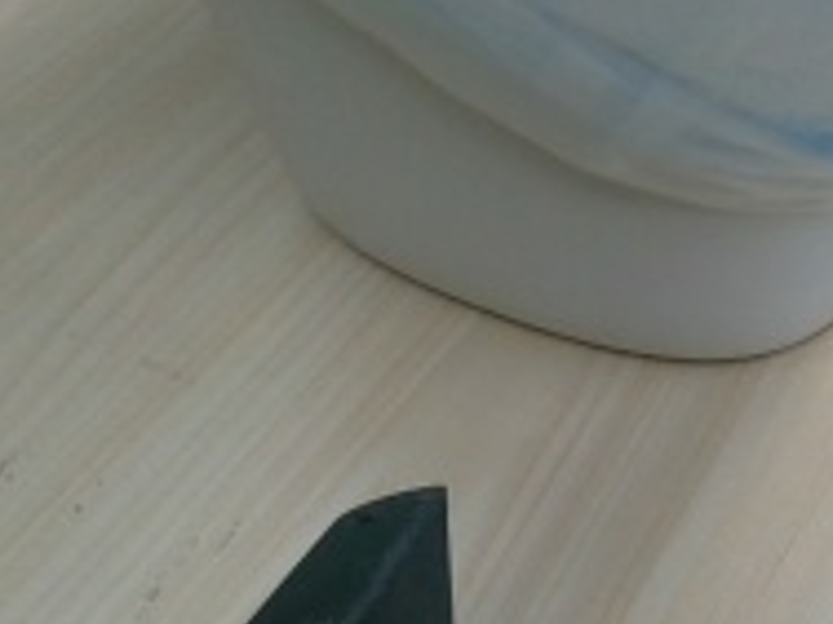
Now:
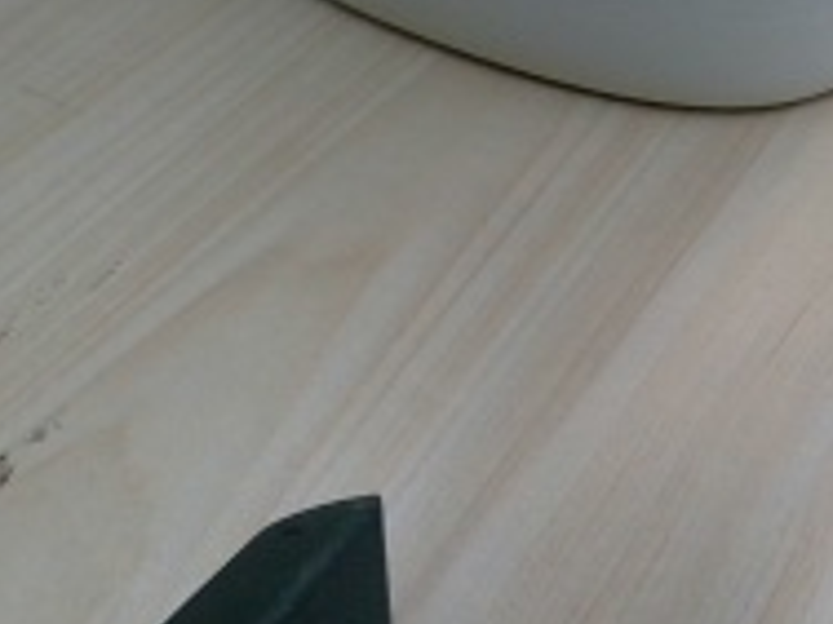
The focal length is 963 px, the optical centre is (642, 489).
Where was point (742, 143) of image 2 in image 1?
[734, 390]
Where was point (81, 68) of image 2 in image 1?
[189, 340]
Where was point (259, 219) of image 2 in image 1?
[347, 478]
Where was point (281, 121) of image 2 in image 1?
[357, 385]
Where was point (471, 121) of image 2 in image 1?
[512, 378]
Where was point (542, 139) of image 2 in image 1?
[571, 393]
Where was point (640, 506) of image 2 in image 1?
out of view
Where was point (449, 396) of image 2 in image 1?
out of view
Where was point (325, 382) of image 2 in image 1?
out of view
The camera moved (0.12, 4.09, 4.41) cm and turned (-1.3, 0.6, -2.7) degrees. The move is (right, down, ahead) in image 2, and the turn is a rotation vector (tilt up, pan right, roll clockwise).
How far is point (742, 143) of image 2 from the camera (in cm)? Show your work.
In image 1: (734, 390)
Lens distortion: small
Corrected for the turn = (734, 390) rotated by (1.3, -0.6, 2.7) degrees = (729, 372)
Parallax in y = 372 − 143 = 229 px
Pixels from centre = 372 − 489 = -117 px
Depth = (focal length × move down − pixels from centre × move ahead) / parallax = (963 × 4.09 − (-117) × 4.41) / 229 = (3938.67 − (-515.97)) / 229 = 4454.64 / 229 = 19.5 cm
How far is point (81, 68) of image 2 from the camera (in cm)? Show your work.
In image 1: (189, 340)
Lens distortion: small
Corrected for the turn = (189, 340) rotated by (1.3, -0.6, 2.7) degrees = (183, 295)
Parallax in y = 295 − 68 = 227 px
Pixels from centre = 295 − 489 = -194 px
Depth = (focal length × move down − pixels from centre × move ahead) / parallax = (963 × 4.09 − (-194) × 4.41) / 227 = (3938.67 − (-855.54)) / 227 = 4794.21 / 227 = 21.1 cm
